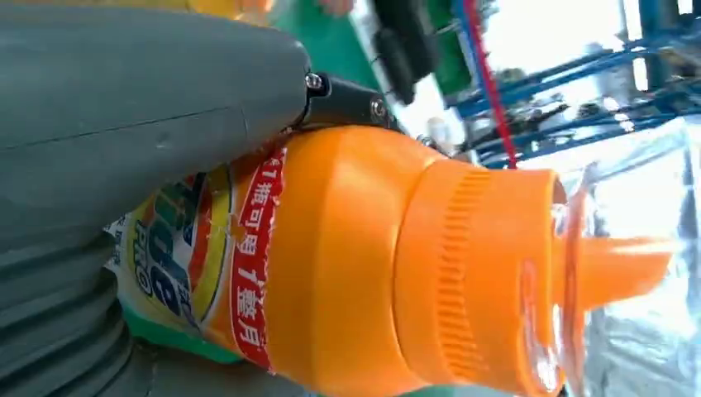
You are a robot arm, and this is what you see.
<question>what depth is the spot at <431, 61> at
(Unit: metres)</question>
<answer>Its depth is about 0.780 m.</answer>
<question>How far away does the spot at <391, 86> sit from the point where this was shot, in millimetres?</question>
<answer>Maybe 759 mm.</answer>
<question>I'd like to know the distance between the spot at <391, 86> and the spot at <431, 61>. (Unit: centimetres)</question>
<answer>Around 11.1 cm, point to point.</answer>
